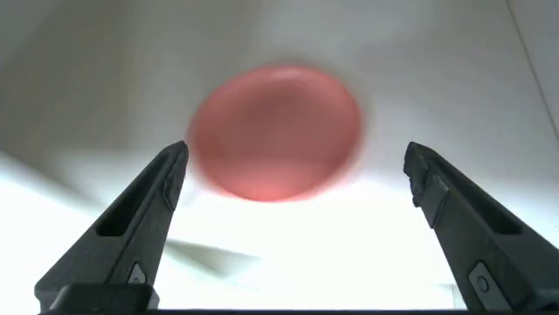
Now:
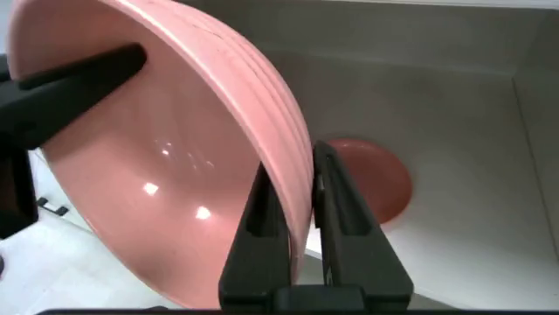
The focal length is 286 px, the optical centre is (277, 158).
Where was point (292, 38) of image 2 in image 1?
out of view
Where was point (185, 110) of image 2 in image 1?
out of view
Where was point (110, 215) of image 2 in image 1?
out of view
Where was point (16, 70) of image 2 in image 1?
out of view
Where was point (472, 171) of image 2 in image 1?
[405, 74]
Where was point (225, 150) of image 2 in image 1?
out of view
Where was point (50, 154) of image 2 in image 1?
out of view
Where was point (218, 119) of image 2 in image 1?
out of view
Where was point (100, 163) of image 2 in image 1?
out of view
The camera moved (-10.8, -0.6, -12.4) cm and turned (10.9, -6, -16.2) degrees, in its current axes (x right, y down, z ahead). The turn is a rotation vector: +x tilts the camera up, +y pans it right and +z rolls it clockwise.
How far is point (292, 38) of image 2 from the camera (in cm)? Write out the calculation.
In image 1: out of view, so can't triangulate
Depth ≈ 68.5 cm
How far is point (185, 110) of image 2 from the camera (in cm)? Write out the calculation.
In image 1: out of view, so can't triangulate
Depth ≈ 14.7 cm
